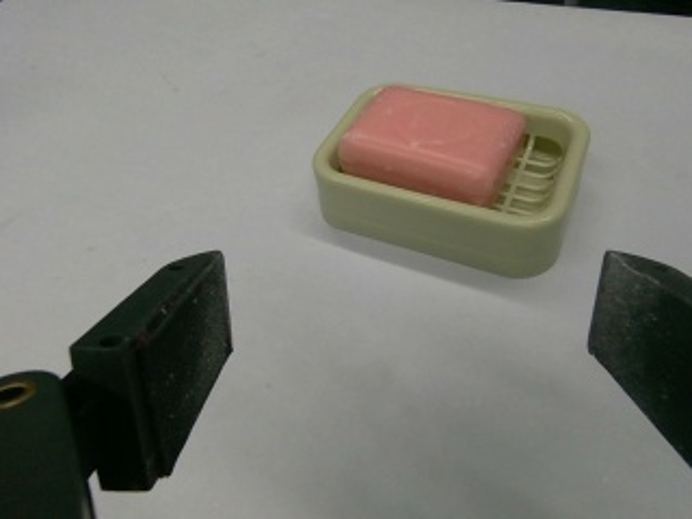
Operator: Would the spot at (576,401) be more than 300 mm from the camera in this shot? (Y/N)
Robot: N
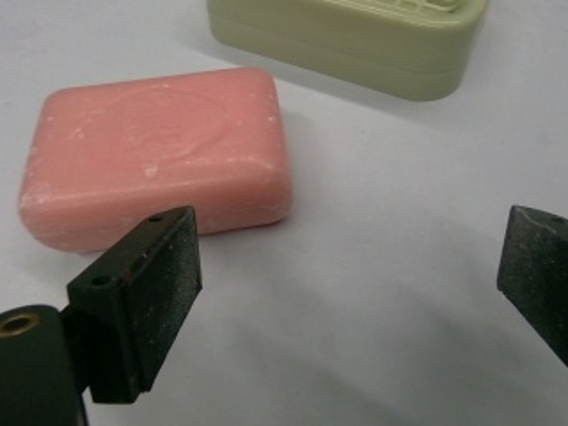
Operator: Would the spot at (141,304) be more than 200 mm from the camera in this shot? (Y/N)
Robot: N
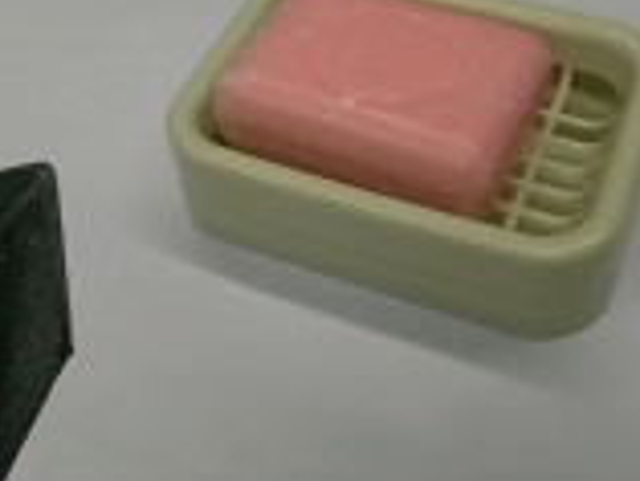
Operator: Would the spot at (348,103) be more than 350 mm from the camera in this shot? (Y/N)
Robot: N
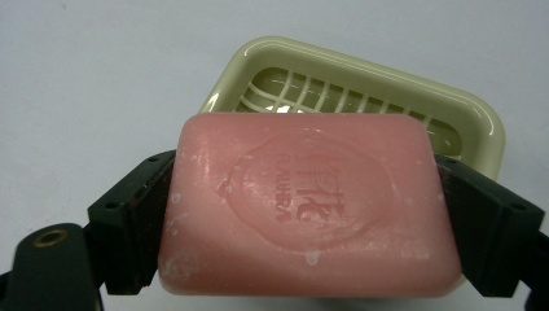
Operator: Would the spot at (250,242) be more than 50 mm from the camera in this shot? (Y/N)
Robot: Y
